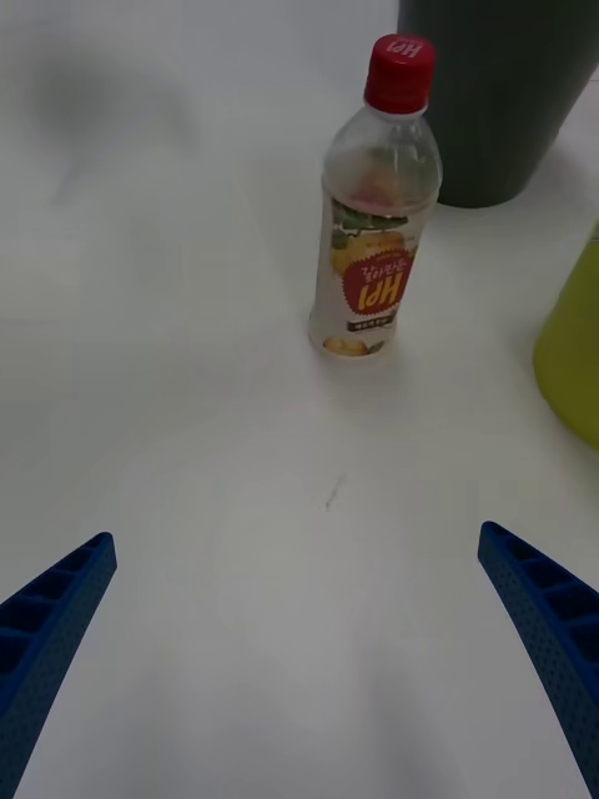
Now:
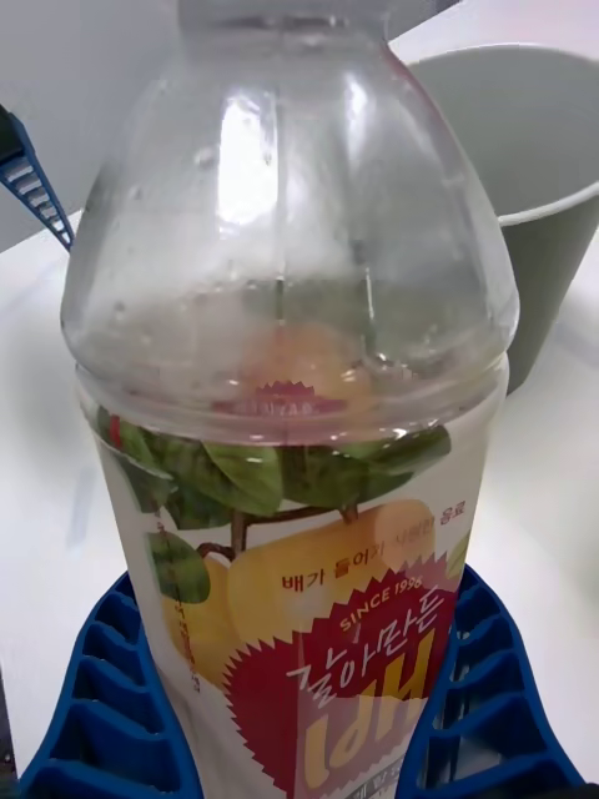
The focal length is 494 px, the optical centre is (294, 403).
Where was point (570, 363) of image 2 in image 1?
[554, 197]
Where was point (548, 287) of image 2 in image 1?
[575, 27]
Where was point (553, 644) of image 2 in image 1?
[471, 363]
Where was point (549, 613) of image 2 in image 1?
[476, 343]
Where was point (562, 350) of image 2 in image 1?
[550, 187]
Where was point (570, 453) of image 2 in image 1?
[531, 252]
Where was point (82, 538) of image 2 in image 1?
[71, 195]
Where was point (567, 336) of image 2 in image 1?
[558, 179]
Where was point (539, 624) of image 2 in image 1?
[465, 348]
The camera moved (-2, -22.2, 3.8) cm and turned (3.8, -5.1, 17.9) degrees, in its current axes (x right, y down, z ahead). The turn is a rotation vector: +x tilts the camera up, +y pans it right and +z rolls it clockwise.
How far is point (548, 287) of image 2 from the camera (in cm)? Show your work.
In image 1: (575, 27)
Lens distortion: small
With the camera's turn undone = (575, 27) rotated by (-3.8, 5.1, -17.9) degrees = (492, -11)
Parallax in y = -11 - 287 = -298 px
Pixels from centre = -11 - 403 = -414 px
Depth = (focal length · move down - pixels from centre · move ahead) / parallax = (494 · (-22.2) - (-414) · 3.8) / (-298) = (-10966.8 - (-1573.2)) / (-298) = -9393.6 / (-298) = 31.5 cm
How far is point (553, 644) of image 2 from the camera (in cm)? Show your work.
In image 1: (471, 363)
Lens distortion: small
With the camera's turn undone = (471, 363) rotated by (-3.8, 5.1, -17.9) degrees = (504, 334)
Parallax in y = 334 - 644 = -310 px
Pixels from centre = 334 - 403 = -69 px
Depth = (focal length · move down - pixels from centre · move ahead) / parallax = (494 · (-22.2) - (-69) · 3.8) / (-310) = (-10966.8 - (-262.2)) / (-310) = -10704.6 / (-310) = 34.5 cm
